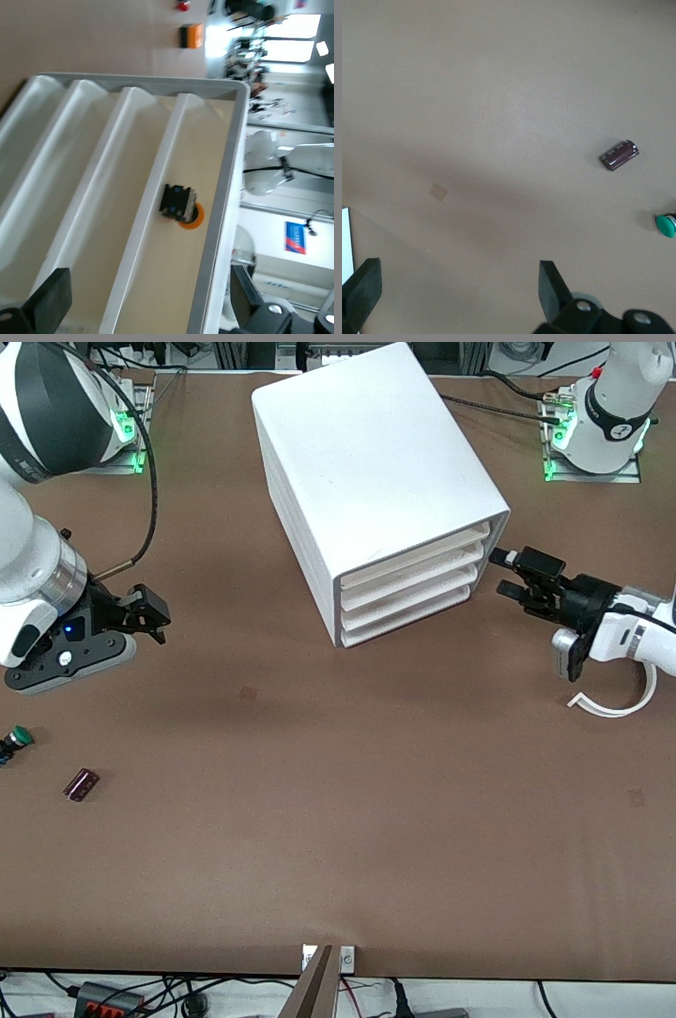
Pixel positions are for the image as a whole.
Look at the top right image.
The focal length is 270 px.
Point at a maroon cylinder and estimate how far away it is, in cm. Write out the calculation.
Pixel: (620, 155)
Endpoints: (604, 165), (635, 144)
Span in the image = √((635 - 604)² + (165 - 144)²) = 37 px
Actual span ≈ 5.7 cm
Distance = focal length · actual span / span in the image = 270 · 5.7 / 37 = 41.6 cm
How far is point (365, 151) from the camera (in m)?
0.506
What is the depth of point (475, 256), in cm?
50.3
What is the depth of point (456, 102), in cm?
47.9
